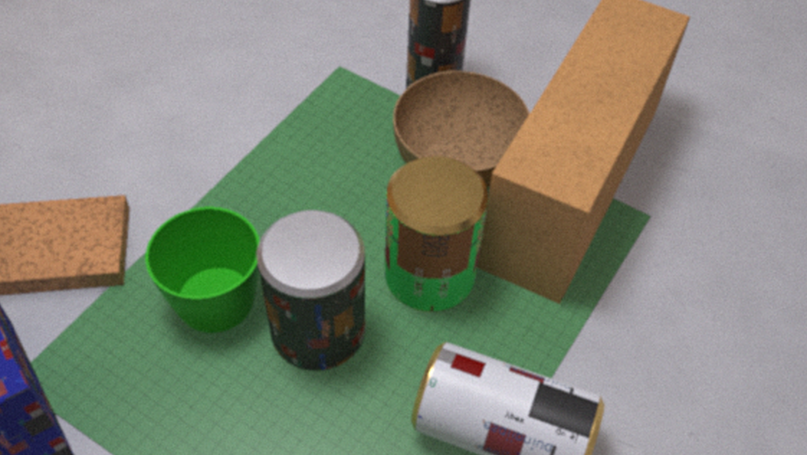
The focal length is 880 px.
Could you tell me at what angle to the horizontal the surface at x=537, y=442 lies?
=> About 47°.
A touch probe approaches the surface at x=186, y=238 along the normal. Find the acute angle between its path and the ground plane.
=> About 9°.
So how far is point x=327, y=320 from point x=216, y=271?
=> About 14.9cm.
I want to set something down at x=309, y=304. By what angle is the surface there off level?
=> About 89°.
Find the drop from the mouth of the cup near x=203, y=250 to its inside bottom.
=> About 6.4cm.
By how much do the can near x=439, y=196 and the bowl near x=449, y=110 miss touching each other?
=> About 2.8cm.
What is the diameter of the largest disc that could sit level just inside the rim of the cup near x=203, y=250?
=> About 7.9cm.
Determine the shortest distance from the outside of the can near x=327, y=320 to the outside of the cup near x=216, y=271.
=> About 0.9cm.
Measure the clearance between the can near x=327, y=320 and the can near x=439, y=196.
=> About 2.9cm.
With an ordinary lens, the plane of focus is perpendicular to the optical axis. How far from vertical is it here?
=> About 52°.
